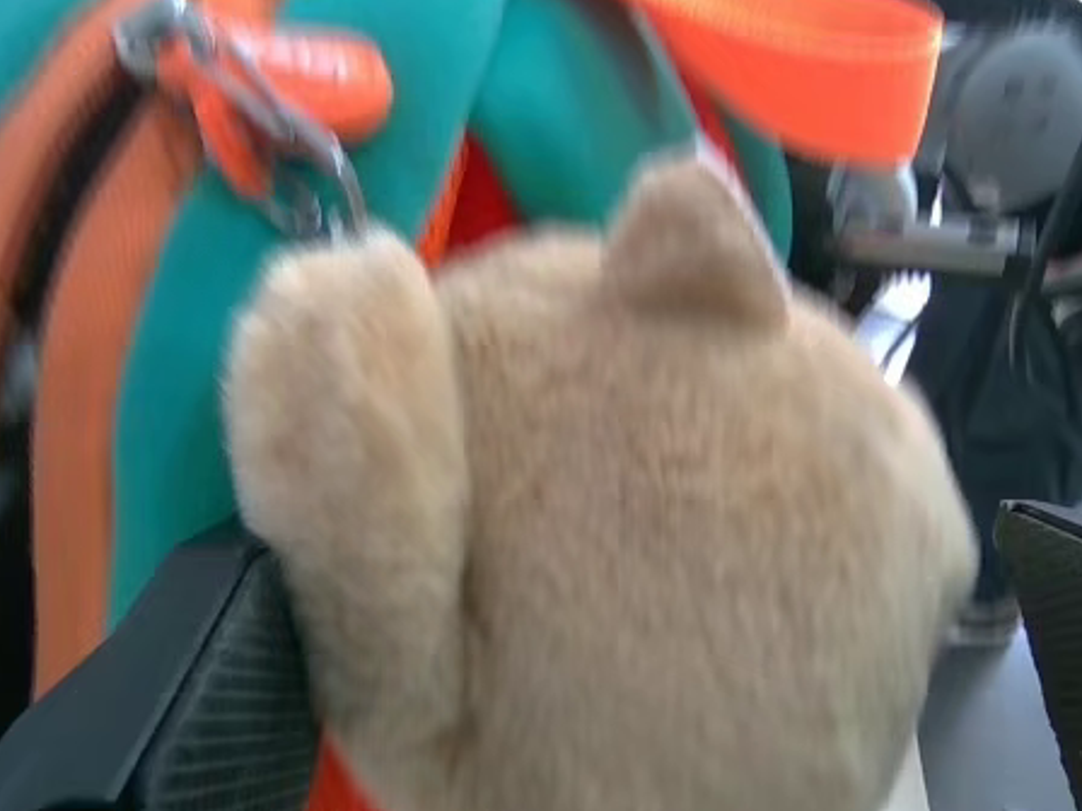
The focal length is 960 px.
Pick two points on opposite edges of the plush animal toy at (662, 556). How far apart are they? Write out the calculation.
True size ≈ 6.4 cm
Edge pixels: (314, 690), (944, 449)
Apparent size = sqrt((944 - 314)^2 + (690 - 449)^2) = 675 px
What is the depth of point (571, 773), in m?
0.080
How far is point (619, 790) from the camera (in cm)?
7.9
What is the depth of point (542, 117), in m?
0.115
